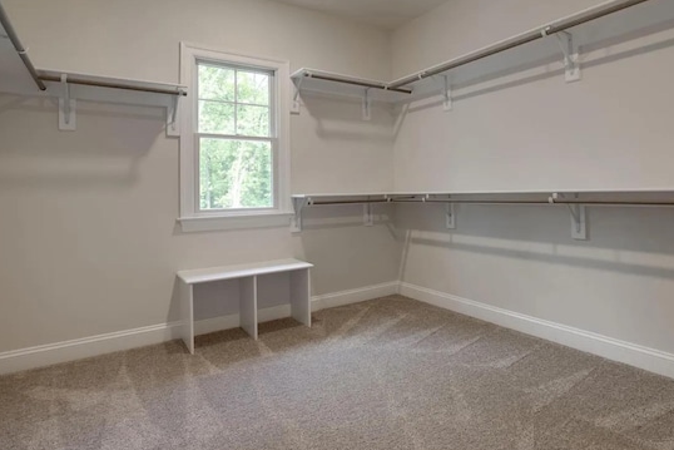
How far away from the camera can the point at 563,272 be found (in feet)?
9.29

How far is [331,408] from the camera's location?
2.15 metres

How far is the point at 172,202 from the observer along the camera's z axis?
3216mm

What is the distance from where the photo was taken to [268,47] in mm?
3568

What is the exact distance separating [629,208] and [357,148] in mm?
2400

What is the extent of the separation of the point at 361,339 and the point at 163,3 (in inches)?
118

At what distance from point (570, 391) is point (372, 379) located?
1106 mm

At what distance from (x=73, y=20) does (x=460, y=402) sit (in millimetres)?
3473

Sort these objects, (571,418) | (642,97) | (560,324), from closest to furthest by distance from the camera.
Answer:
(571,418)
(642,97)
(560,324)

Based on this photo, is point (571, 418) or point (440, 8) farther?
point (440, 8)

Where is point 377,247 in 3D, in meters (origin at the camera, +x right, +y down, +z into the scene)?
(0.44, 0.24, 4.25)

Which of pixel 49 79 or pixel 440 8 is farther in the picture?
pixel 440 8

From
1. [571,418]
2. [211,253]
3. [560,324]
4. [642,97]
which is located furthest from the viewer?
[211,253]

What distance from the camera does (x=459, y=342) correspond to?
297 centimetres

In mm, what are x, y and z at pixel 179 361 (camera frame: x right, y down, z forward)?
(-1065, 930, 2843)

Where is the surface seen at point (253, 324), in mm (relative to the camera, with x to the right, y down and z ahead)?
(-645, 774, 3227)

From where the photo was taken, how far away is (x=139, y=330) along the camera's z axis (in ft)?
10.3

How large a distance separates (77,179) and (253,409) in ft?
6.58

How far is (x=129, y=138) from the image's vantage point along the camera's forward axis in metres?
3.05

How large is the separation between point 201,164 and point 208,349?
4.75 feet

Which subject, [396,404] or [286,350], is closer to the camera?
[396,404]

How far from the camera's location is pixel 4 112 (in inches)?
105

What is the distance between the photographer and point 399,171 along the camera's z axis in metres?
4.26
